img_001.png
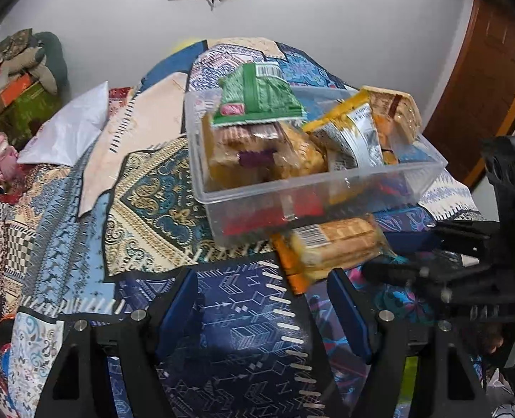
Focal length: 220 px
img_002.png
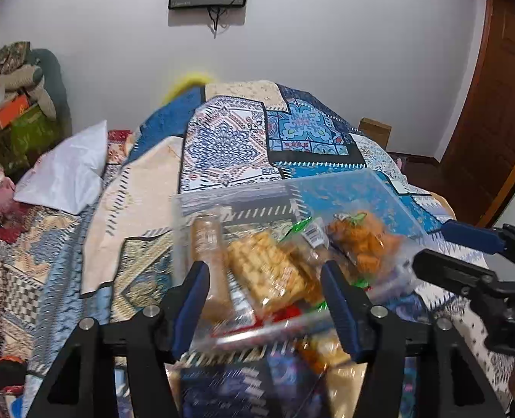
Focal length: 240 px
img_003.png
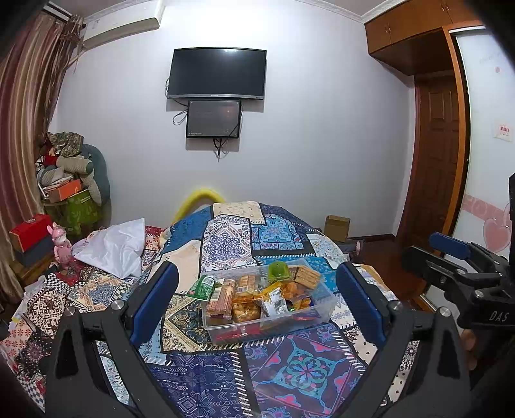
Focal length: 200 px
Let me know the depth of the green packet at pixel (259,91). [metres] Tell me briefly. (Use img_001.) 0.125 m or so.
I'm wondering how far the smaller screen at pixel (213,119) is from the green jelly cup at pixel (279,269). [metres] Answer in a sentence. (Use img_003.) I get 1.241 m.
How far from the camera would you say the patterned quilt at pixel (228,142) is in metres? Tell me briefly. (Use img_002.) Roughly 0.460 m.
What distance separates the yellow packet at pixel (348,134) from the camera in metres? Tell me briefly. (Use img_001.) Depth: 0.148 m.
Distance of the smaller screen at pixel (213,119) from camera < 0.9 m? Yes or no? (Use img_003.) No
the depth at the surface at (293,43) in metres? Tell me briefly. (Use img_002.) About 1.073 m.
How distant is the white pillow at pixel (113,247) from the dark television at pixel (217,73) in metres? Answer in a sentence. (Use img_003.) That's roughly 1.328 m.
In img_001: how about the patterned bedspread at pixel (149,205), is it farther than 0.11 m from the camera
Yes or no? Yes
